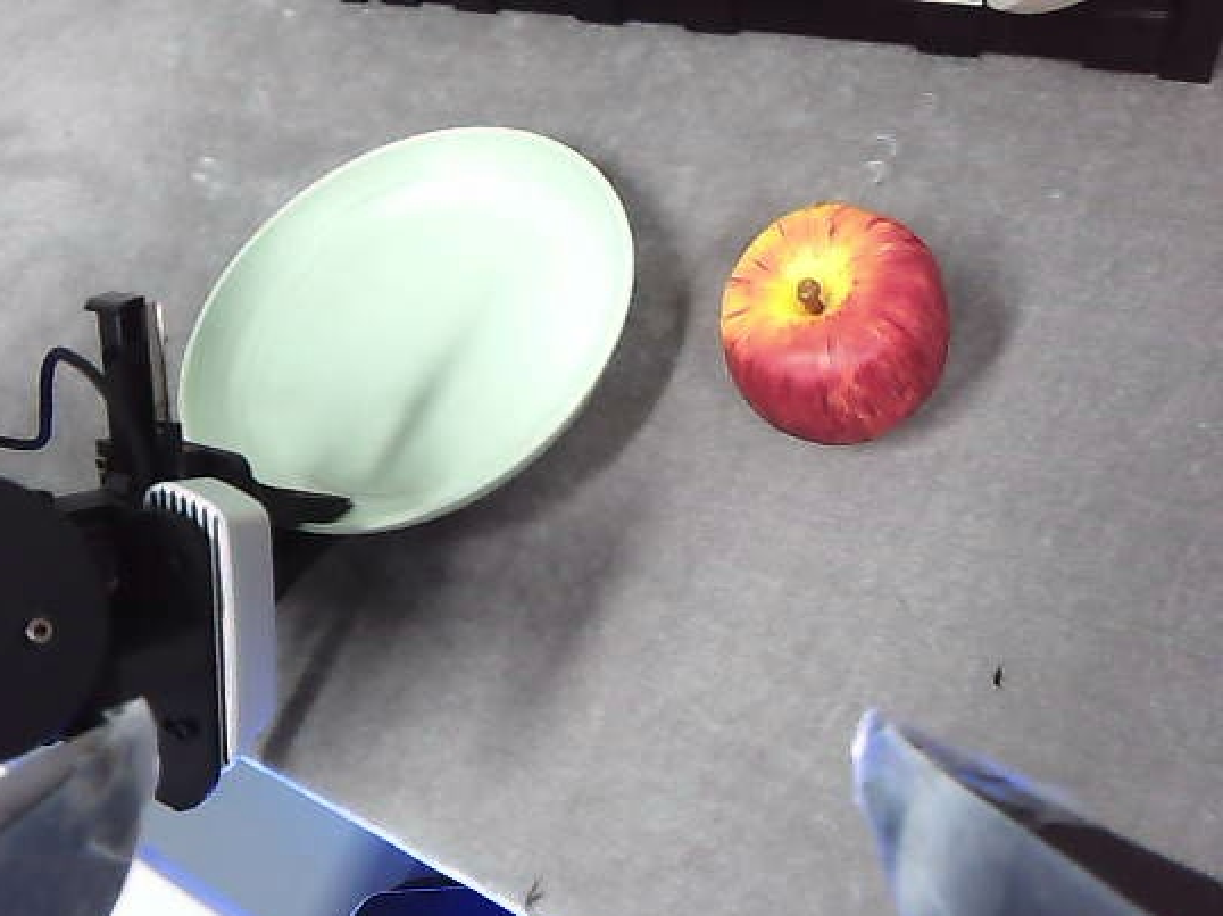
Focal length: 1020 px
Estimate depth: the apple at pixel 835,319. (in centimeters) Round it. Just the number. 31
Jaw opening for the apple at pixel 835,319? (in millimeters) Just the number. 68
